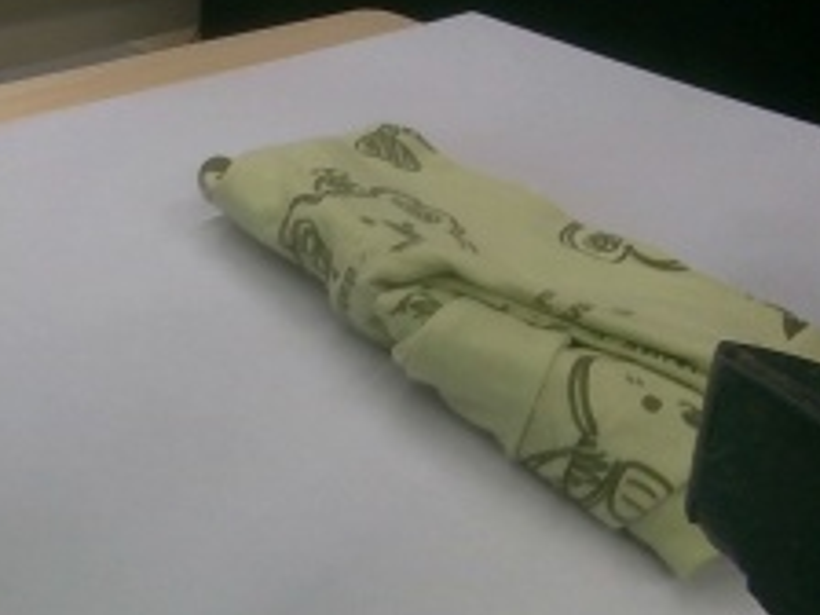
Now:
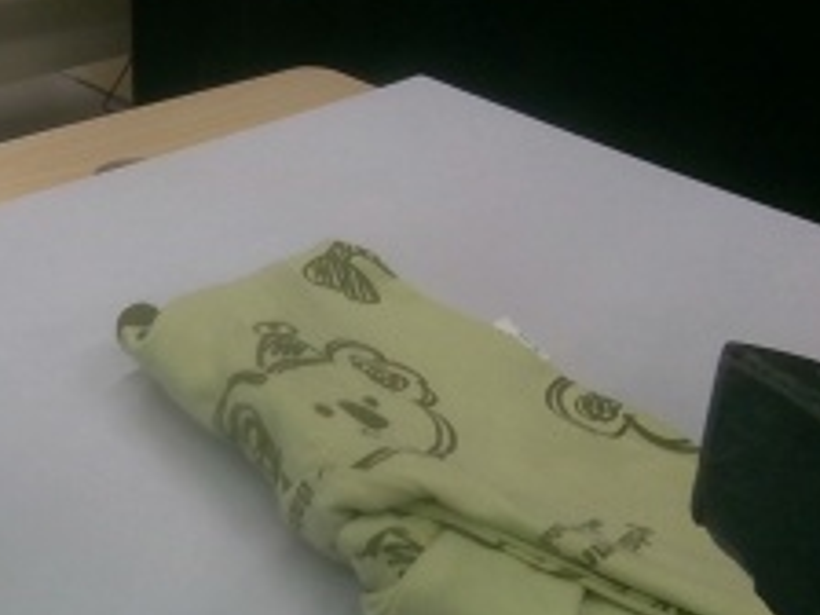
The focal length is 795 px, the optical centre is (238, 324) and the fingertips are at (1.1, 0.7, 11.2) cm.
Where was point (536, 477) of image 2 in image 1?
[542, 278]
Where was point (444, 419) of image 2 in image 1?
[468, 241]
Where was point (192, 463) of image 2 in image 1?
[259, 279]
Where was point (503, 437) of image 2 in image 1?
[518, 256]
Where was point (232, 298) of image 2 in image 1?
[295, 153]
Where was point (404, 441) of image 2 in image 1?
[433, 246]
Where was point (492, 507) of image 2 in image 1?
[499, 278]
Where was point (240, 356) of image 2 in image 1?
[301, 187]
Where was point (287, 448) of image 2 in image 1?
[336, 245]
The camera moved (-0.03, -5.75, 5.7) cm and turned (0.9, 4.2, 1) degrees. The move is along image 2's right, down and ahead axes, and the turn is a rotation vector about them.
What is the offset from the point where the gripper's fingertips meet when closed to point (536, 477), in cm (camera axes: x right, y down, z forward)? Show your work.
Match in image 1: (542, 278)
Lens distortion: small
Without the rotation = (542, 278) rotated by (-0.9, -4.2, -1) degrees = (476, 287)
Disparity in y = 287 − 477 = -190 px
Pixels from centre = 287 − 324 = -37 px
Depth = (focal length × move down − pixels from centre × move ahead) / disparity = (795 × (-5.75) − (-37) × 5.7) / (-190) = (-4571.25 − (-210.9)) / (-190) = -4360.35 / (-190) = 22.9 cm
Right of the camera = (x − centre x) × depth / focal length = (536 − 238) × 22.9 / 795 = 8.6 cm
Down from the camera = (y − centre y) × depth / focal length = (477 − 324) × 22.9 / 795 = 4.4 cm
From the fingertips = (right, down, depth) − fingertips = (8.6, 4.4, 22.9) − (1.1, 0.7, 11.2) = (7.5, 3.7, 11.7) cm
Is that point where the fingertips would close? no
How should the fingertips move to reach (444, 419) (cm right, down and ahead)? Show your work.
Match in image 1: (468, 241)
Lens distortion: small
Without the rotation = (468, 241) rotated by (-0.9, -4.2, -1) degrees = (404, 252)
Disparity in y = 252 − 419 = -167 px
Pixels from centre = 252 − 324 = -72 px
Depth = (focal length × move down − pixels from centre × move ahead) / disparity = (795 × (-5.75) − (-72) × 5.7) / (-167) = (-4571.25 − (-410.4)) / (-167) = -4160.85 / (-167) = 24.9 cm
Right of the camera = (x − centre x) × depth / focal length = (444 − 238) × 24.9 / 795 = 6.5 cm
Down from the camera = (y − centre y) × depth / focal length = (419 − 324) × 24.9 / 795 = 3.0 cm
From the fingertips = (right, down, depth) − fingertips = (6.5, 3.0, 24.9) − (1.1, 0.7, 11.2) = (5.4, 2.3, 13.7) cm
Is that point where the fingertips would close? no
